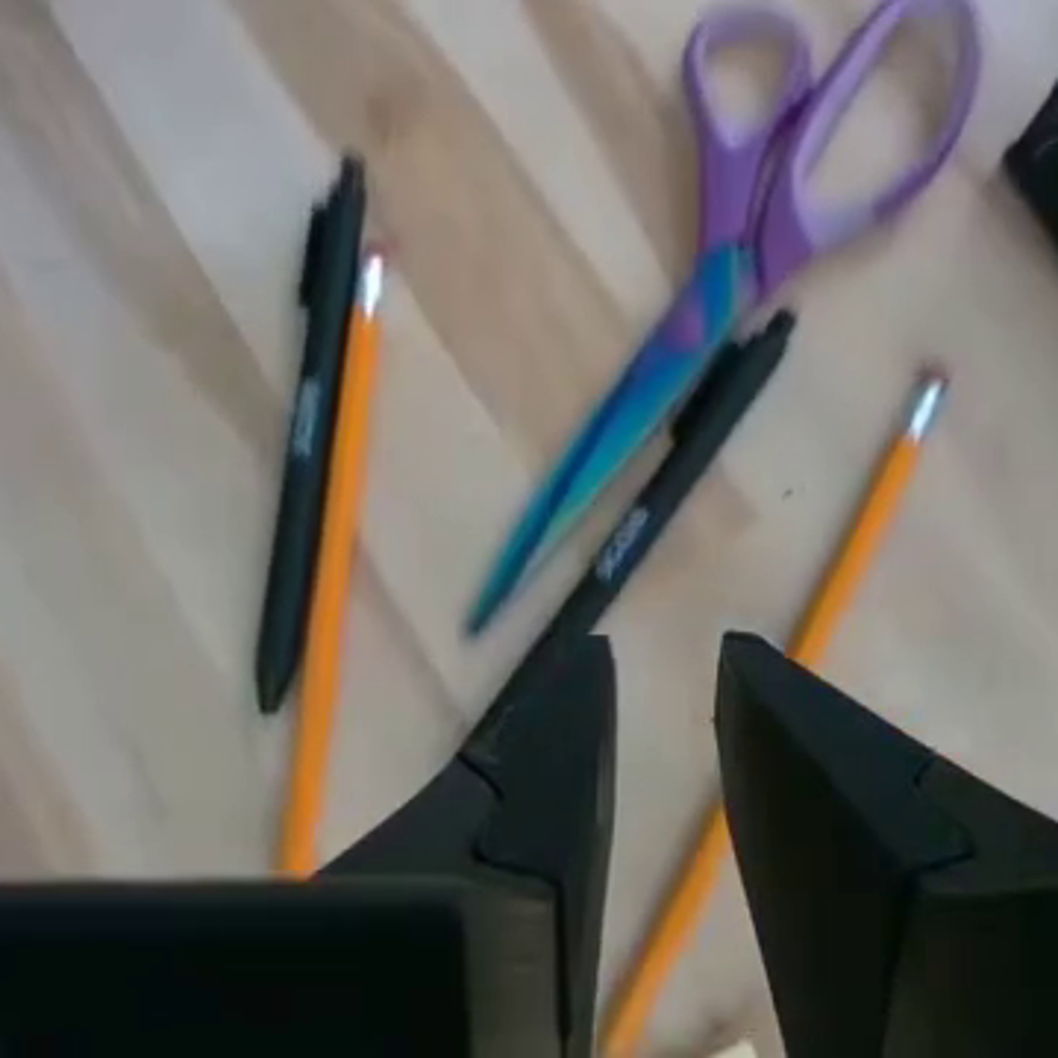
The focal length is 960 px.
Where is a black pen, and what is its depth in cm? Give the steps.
Location: (333, 254)
Opposite edges: (266, 712), (346, 157)
Size in pixels = √((346 - 266)² + (712 - 157)²) = 561 px
True size ≈ 14.6 cm
Depth = focal length · true size / size in pixels = 960 · 14.6 / 561 = 25.0 cm
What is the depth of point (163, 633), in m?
0.236
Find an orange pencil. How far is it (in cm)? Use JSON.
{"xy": [827, 606], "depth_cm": 22.9}
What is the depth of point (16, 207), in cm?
26.0
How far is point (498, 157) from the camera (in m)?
0.257
